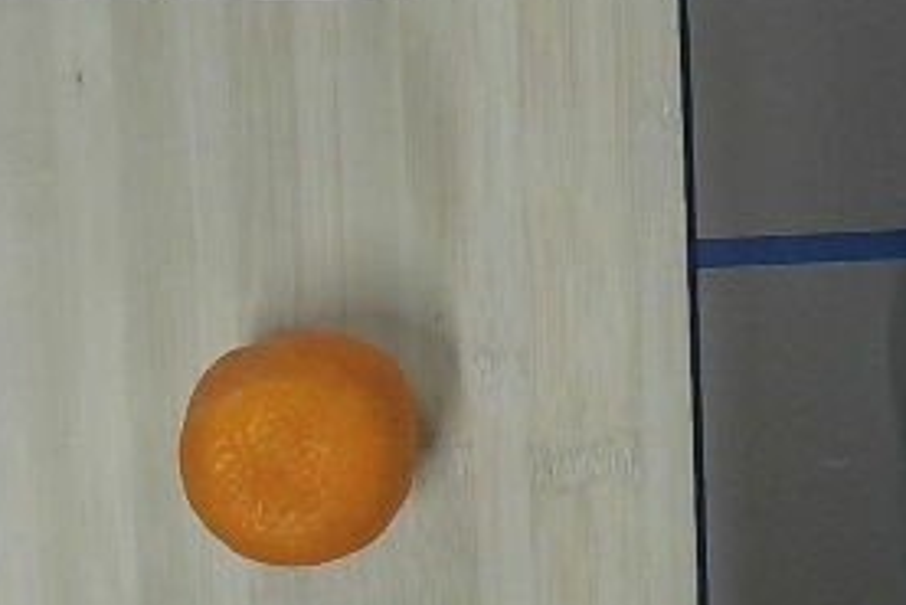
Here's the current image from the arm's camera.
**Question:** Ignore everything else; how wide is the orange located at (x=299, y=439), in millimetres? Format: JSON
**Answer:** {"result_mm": 70}

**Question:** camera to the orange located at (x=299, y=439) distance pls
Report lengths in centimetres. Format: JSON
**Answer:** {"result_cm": 45.2}

